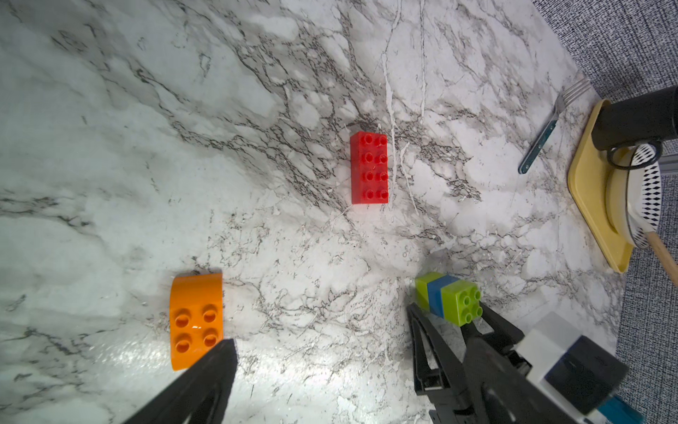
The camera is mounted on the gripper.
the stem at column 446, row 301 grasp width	40 mm.
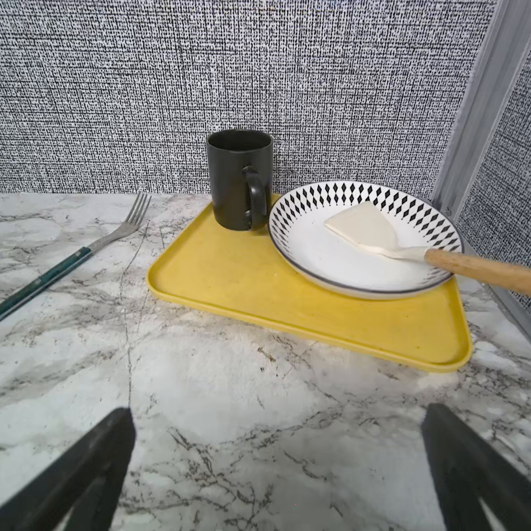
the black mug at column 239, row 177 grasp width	76 mm.
